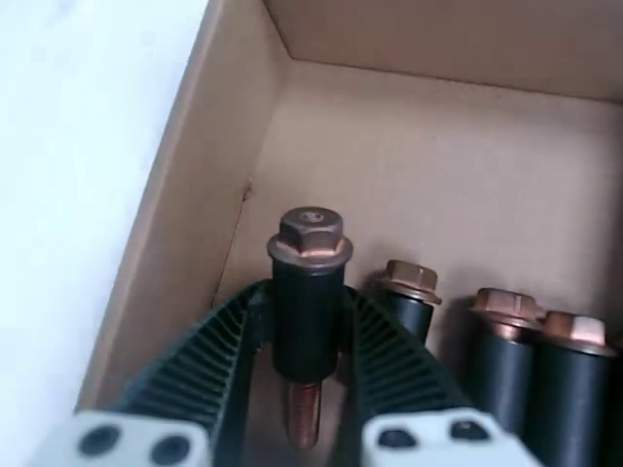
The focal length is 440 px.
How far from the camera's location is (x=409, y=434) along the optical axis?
0.076 metres

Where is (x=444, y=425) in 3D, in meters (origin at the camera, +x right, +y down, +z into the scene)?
(0.022, 0.034, 0.077)

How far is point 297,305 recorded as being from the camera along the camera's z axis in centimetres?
11.8

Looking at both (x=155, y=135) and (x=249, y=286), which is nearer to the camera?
(x=249, y=286)

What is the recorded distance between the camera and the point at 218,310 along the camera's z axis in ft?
0.378

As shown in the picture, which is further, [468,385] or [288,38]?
[288,38]

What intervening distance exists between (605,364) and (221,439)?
0.099 m

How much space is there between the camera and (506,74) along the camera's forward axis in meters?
0.140

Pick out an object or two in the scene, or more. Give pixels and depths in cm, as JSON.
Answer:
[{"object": "copper bolt", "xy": [310, 239], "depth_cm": 11.3}, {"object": "black sleeve", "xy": [306, 326], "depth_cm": 12.0}]

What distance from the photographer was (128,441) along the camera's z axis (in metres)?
0.072

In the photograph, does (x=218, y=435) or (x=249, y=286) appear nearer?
(x=218, y=435)

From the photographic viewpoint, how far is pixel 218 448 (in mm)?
78

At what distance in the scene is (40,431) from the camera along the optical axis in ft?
0.527

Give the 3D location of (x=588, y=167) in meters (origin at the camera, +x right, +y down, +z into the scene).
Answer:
(0.086, -0.021, 0.141)

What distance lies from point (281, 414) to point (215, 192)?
0.252 feet

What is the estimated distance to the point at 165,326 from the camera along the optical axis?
13.4 centimetres

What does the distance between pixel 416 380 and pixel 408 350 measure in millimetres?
10

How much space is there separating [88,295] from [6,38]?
13.2cm
